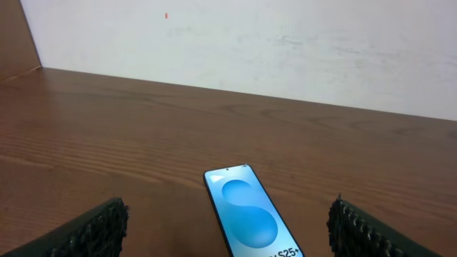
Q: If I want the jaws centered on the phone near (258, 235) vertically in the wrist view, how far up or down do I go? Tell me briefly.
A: It's 149 mm down.
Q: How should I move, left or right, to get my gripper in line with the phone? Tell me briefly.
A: My answer: right.
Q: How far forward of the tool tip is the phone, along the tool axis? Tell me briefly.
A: 109 mm or so.
